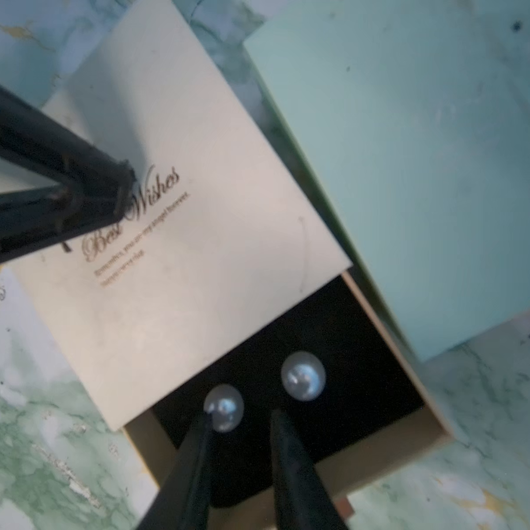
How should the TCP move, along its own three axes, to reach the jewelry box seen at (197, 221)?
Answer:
left 1.1 cm, up 5.8 cm, forward 2.0 cm
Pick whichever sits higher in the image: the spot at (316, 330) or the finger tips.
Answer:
the spot at (316, 330)
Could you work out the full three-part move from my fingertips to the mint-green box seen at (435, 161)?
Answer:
right 4.9 cm, up 7.5 cm, forward 1.3 cm
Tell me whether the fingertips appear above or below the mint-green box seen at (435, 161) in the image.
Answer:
below
